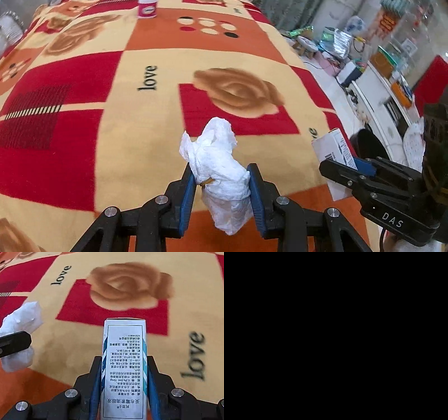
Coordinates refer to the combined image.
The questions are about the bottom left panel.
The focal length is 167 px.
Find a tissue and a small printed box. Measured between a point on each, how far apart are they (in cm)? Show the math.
Tissue: at (22, 317), depth ≈ 15.3 cm
Small printed box: at (123, 371), depth ≈ 9.5 cm
Gap in the image plane ≈ 11.0 cm
Depth gap = 15.3 - 9.5 = 5.8 cm
Straight-line distance = √(gap in the image plane² + depth gap²) = √(11.0² + 5.8²) = 12.4 cm
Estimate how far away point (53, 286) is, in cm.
28.5
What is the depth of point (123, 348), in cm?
10.2
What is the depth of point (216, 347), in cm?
15.4
